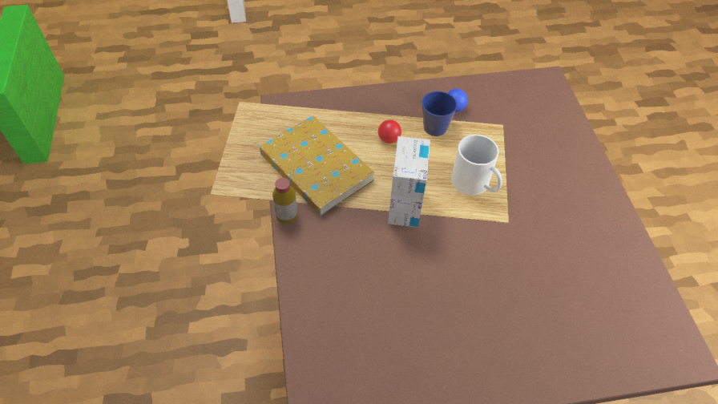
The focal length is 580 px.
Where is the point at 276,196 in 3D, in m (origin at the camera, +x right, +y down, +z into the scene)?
(-0.170, -0.011, 1.207)

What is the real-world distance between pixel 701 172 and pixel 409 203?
1.802 meters

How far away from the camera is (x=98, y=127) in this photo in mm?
2510

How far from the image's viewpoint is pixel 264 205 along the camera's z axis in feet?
7.507

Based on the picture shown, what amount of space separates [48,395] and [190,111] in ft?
4.157

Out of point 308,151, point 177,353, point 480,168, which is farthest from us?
point 177,353

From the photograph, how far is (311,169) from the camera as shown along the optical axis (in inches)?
52.15

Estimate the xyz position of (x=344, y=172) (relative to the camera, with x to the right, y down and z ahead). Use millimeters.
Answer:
(-32, -66, 1321)

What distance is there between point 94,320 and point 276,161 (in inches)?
42.98

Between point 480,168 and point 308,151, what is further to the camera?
point 308,151

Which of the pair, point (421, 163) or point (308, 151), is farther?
point (308, 151)

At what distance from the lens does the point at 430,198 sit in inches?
51.94

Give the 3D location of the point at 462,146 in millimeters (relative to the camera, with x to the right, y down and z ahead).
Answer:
(231, -124, 1300)

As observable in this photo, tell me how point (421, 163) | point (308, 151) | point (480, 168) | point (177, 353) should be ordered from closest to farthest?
1. point (421, 163)
2. point (480, 168)
3. point (308, 151)
4. point (177, 353)

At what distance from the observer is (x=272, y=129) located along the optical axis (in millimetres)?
1433

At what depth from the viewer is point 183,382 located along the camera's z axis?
187.7 centimetres

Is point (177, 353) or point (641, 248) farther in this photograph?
point (177, 353)

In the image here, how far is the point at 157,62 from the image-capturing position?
275.6cm

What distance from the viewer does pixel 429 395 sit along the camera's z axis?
1.062 meters

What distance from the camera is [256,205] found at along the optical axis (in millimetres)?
2288

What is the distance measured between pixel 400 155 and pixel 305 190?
243 millimetres

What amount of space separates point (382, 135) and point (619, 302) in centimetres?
62.4

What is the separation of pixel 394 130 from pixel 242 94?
1.445 m
